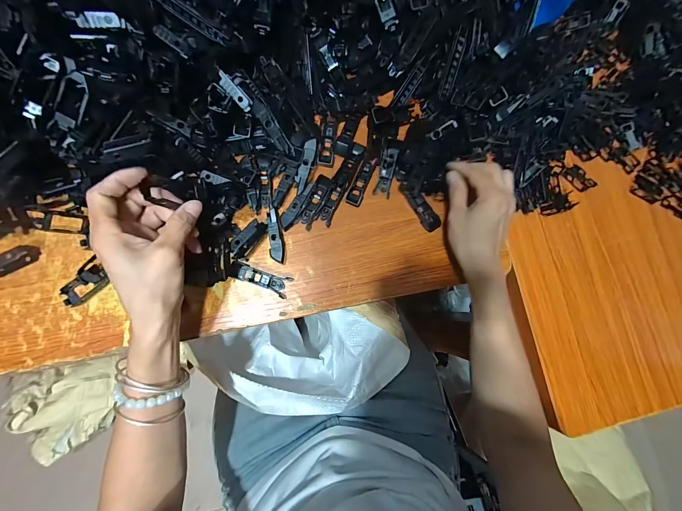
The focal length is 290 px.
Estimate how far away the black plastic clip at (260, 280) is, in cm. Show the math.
Edge pixels: (229, 269), (285, 287)
Actual size ≈ 6.7 cm
Size in the image = √((285 - 229)² + (287 - 269)²) = 59 px
Depth = focal length · actual size / size in the image = 290 · 6.7 / 59 = 32.9 cm
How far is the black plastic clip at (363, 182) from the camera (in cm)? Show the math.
Edge pixels: (374, 158), (352, 205)
Actual size ≈ 6.4 cm
Size in the image = √((374 - 352)² + (205 - 158)²) = 52 px
Depth = focal length · actual size / size in the image = 290 · 6.4 / 52 = 35.7 cm
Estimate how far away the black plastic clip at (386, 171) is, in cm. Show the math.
Edge pixels: (392, 144), (381, 194)
Actual size ≈ 6.3 cm
Size in the image = √((392 - 381)² + (194 - 144)²) = 51 px
Depth = focal length · actual size / size in the image = 290 · 6.3 / 51 = 35.8 cm
